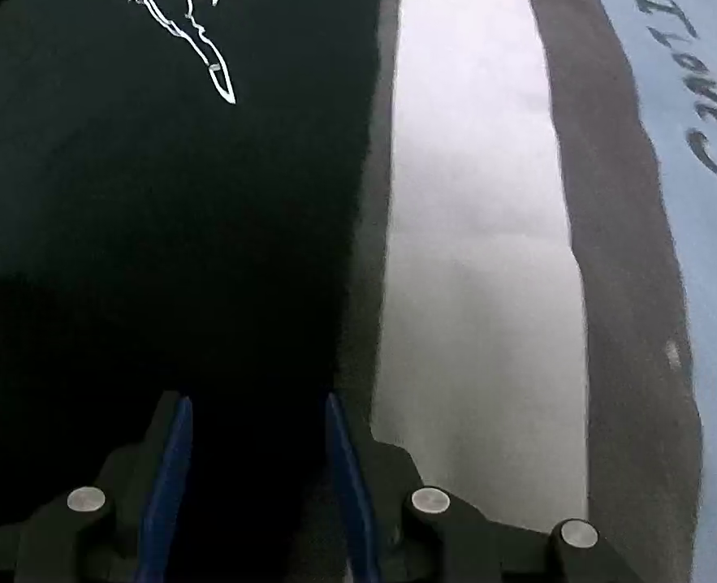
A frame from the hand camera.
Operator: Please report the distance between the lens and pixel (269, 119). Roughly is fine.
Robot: around 0.17 m
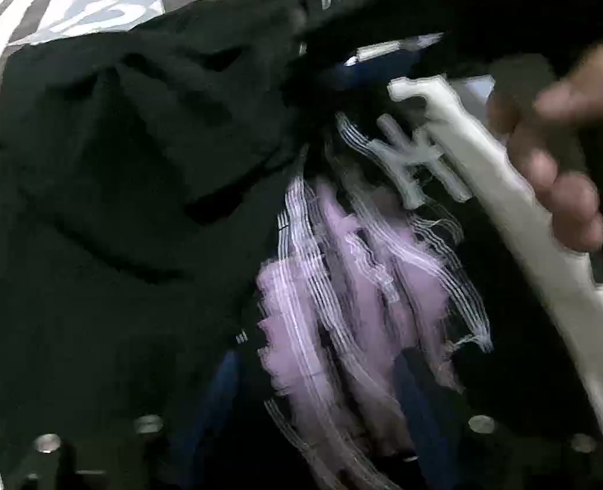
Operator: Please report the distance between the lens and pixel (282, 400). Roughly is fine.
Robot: around 0.13 m
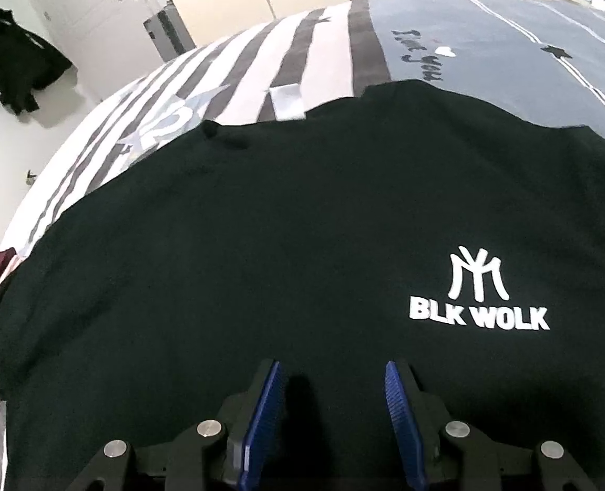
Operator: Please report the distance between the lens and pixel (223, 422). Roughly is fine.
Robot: around 0.08 m
